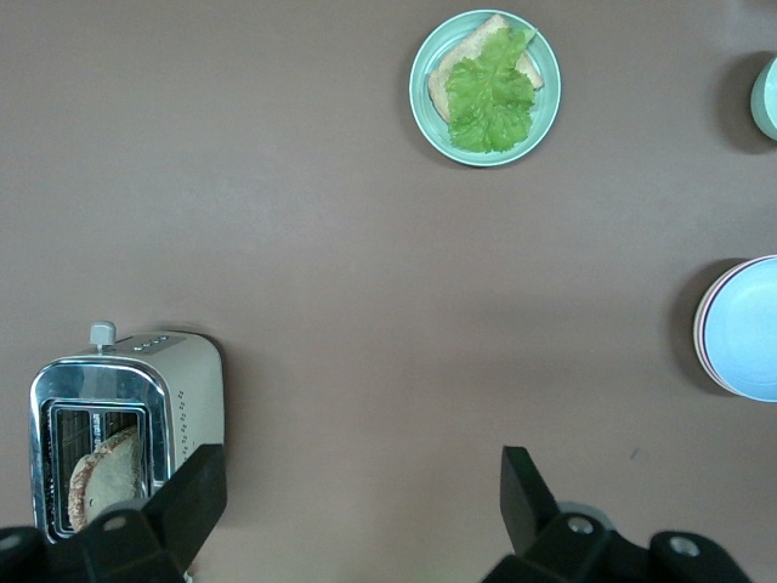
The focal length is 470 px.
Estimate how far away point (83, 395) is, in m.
0.499
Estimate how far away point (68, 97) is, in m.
0.640
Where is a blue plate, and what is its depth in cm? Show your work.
Pixel: (750, 329)
Edges: (739, 271), (739, 394)
Span in pixels = 394 - 271 = 123 px
Physical span ≈ 16.9 cm
Distance from the camera = focal length · physical span / span in pixels = 470 · 16.9 / 123 = 64.6 cm
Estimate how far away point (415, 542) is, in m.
0.706
